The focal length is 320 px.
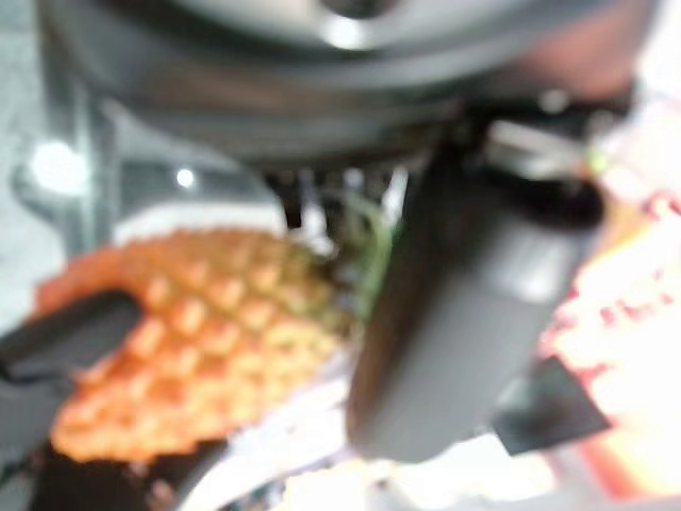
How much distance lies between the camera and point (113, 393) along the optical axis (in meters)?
0.094

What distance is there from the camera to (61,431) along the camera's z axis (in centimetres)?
9.5

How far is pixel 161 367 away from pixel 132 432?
2.9cm

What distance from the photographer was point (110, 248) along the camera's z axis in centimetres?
11.5

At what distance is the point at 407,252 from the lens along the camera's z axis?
0.187 ft

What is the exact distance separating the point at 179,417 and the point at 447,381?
9.0cm

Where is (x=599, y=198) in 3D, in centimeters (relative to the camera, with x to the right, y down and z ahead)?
(3.7, -1.0, 4.8)

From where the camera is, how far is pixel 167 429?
10.8cm

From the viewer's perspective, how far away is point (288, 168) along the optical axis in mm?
73

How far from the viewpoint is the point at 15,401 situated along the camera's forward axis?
7.5cm

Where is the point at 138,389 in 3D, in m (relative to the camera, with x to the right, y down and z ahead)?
(-0.062, 0.035, 0.092)

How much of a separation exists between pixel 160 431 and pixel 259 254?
0.067 m

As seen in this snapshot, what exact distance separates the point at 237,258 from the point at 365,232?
0.166ft

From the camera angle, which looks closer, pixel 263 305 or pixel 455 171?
pixel 455 171

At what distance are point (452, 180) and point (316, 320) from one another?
0.085 meters

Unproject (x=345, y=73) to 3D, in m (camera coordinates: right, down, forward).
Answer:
(-0.001, -0.025, 0.042)

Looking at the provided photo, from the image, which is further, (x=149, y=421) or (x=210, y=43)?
(x=149, y=421)

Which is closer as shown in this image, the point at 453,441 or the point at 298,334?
the point at 453,441

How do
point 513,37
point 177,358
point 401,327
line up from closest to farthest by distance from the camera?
point 513,37, point 401,327, point 177,358

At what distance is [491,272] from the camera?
0.045 m

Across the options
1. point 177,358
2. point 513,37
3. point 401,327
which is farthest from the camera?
point 177,358

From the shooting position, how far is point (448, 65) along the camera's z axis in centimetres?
4.1

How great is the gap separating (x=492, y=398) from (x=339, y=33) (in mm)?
66
